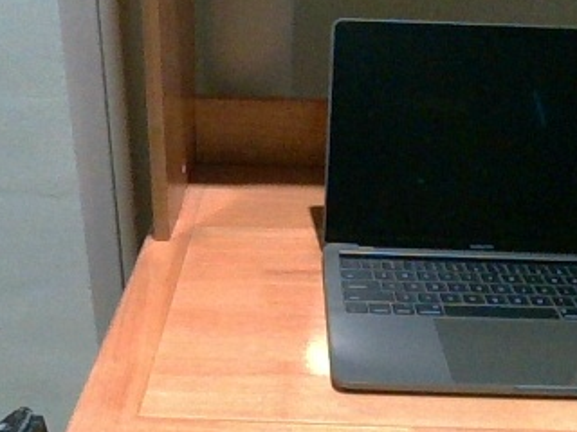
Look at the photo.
* **the surface at x=20, y=126 z distance from camera:** 63.5 cm
* **the surface at x=118, y=324 distance to camera:** 49.6 cm
* **sensor-to-surface at x=291, y=323 distance:** 50.8 cm
* **true distance the surface at x=20, y=126 to the surface at x=291, y=323:** 30.9 cm
* **the surface at x=426, y=337 camera range:** 47.9 cm
